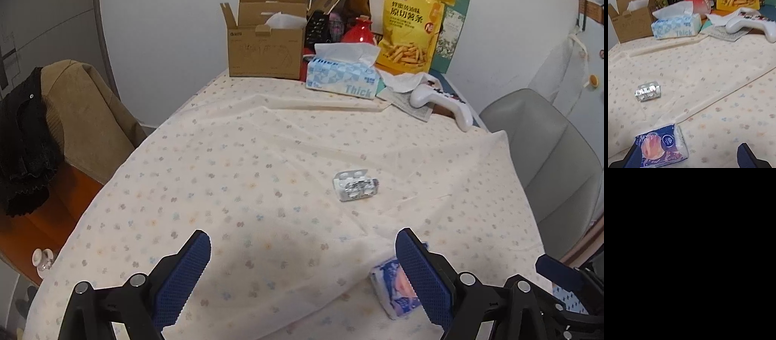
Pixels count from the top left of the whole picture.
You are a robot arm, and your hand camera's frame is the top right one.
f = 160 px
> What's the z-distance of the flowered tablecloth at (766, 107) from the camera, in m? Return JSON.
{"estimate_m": 0.240}
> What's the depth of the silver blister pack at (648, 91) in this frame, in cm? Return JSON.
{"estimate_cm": 28.3}
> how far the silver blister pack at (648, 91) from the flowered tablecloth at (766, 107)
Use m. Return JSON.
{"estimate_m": 0.207}
